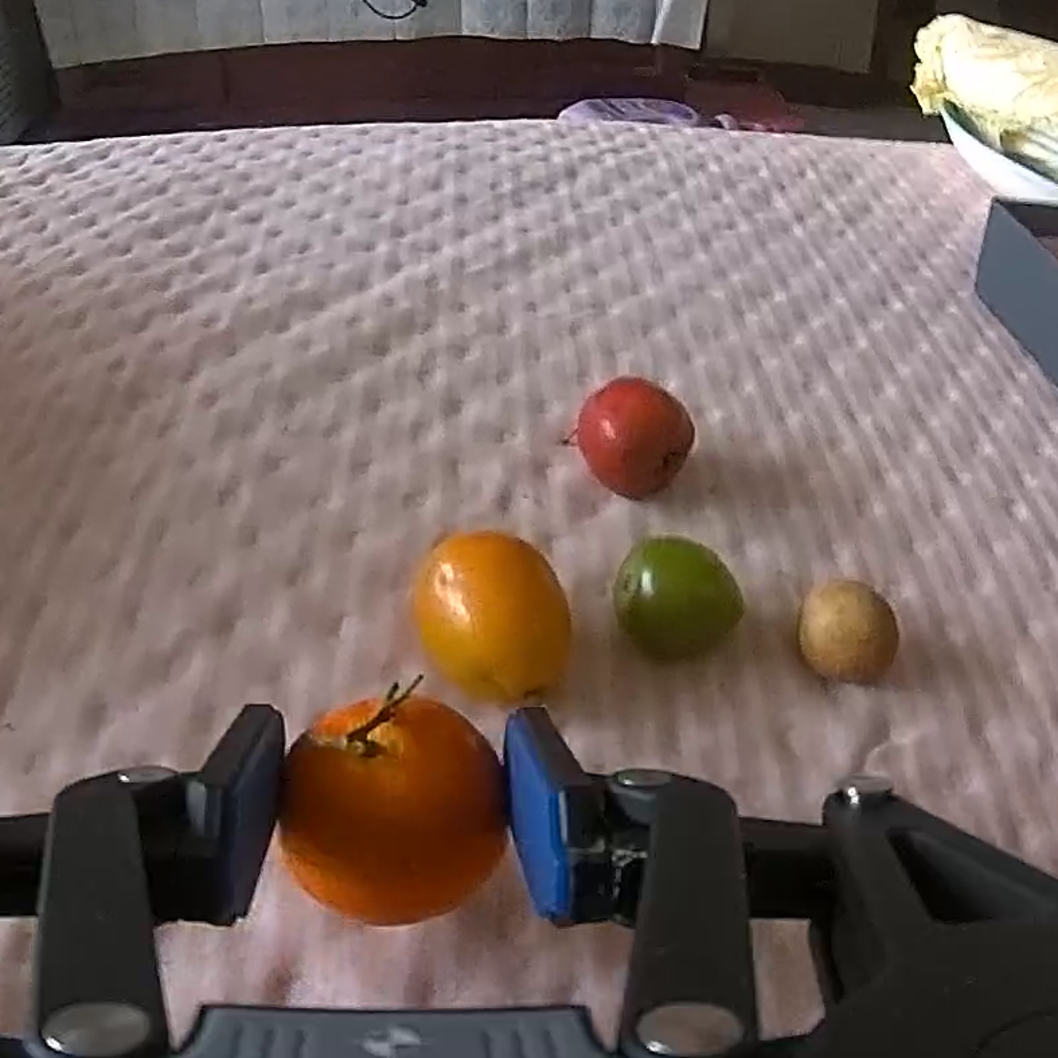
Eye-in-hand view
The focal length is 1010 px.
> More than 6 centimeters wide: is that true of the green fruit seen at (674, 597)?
Nope.
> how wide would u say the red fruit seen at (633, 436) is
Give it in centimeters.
The red fruit seen at (633, 436) is roughly 3.2 centimeters across.
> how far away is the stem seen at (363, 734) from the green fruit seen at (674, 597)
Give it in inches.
The straight-line distance between the green fruit seen at (674, 597) and the stem seen at (363, 734) is 3.8 inches.
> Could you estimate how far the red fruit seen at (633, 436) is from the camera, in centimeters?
The red fruit seen at (633, 436) is at a depth of 25.8 centimeters.
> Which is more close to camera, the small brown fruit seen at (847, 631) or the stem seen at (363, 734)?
Of the small brown fruit seen at (847, 631) and the stem seen at (363, 734), the shallower in depth is the stem.
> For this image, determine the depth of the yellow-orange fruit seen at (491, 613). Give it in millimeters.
Looking through the camera, the yellow-orange fruit seen at (491, 613) is about 206 millimeters away.
